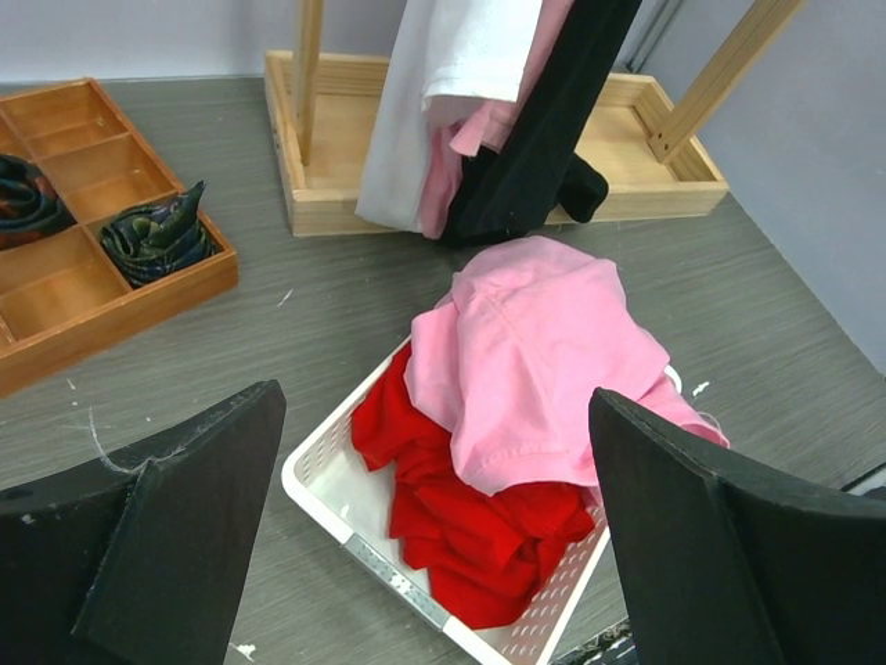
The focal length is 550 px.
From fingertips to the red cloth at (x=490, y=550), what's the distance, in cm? About 27.4 cm straight-line.
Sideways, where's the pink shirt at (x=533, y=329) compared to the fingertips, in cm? Best guess: 6.1 cm right.
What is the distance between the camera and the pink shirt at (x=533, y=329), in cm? Roughly 35.9 cm.
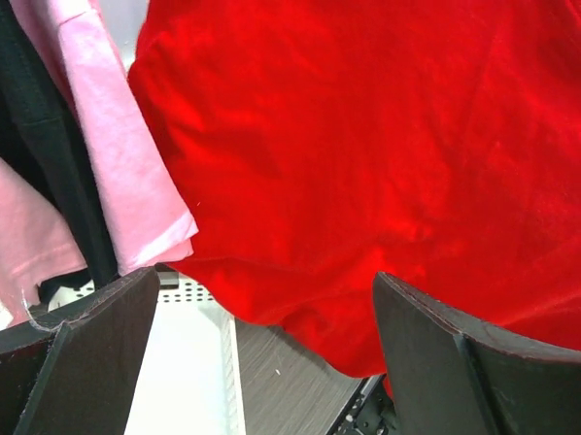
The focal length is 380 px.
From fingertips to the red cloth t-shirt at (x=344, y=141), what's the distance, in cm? About 13.8 cm straight-line.
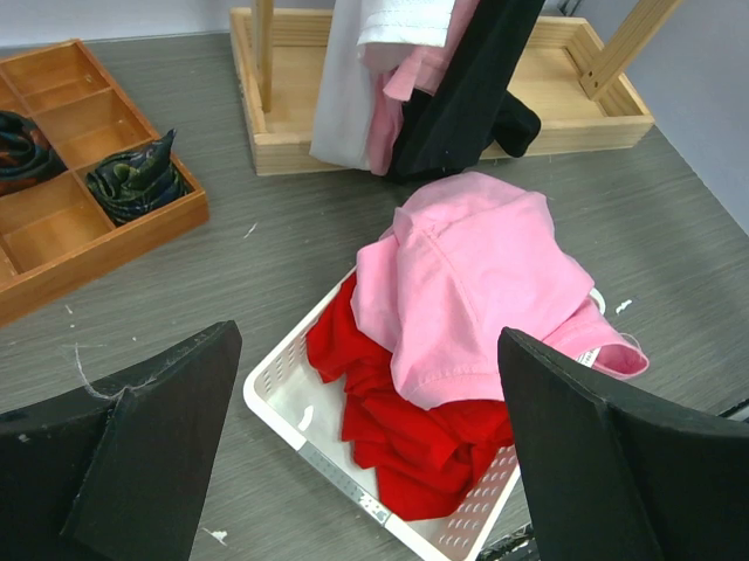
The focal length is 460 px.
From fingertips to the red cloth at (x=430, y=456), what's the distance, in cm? About 25.5 cm straight-line.
